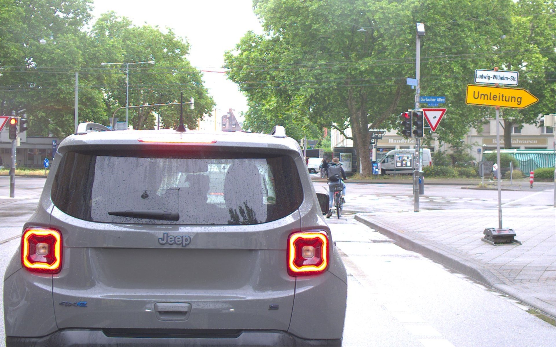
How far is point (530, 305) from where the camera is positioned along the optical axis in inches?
435

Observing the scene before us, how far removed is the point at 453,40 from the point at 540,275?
193 feet

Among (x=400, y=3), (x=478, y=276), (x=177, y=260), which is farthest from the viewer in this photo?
(x=400, y=3)

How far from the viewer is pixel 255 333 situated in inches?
189

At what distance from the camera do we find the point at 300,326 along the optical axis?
15.8 feet

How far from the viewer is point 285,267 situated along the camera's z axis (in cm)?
482

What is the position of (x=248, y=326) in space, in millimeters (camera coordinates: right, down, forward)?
(-133, 748, 4754)

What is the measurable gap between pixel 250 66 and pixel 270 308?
71617 millimetres

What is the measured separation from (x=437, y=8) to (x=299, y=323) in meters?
68.8

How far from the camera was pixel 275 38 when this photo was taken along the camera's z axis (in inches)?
3030

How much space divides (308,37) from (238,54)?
6549 millimetres

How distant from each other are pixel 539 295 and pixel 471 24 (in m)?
62.0

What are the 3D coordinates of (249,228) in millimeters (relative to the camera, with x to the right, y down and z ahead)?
(-132, 287, 4854)

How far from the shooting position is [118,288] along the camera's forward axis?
15.6 ft

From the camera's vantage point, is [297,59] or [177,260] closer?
[177,260]

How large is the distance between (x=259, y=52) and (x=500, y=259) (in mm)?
62048

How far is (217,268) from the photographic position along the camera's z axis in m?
4.79

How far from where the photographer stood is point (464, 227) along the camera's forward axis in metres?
21.1

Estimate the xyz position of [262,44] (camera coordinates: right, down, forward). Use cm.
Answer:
(-109, -980, 7807)

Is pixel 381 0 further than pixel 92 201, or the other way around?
pixel 381 0

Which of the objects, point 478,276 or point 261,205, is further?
point 478,276

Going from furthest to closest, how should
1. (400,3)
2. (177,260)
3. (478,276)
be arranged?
(400,3) > (478,276) > (177,260)

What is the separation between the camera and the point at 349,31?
7512 centimetres
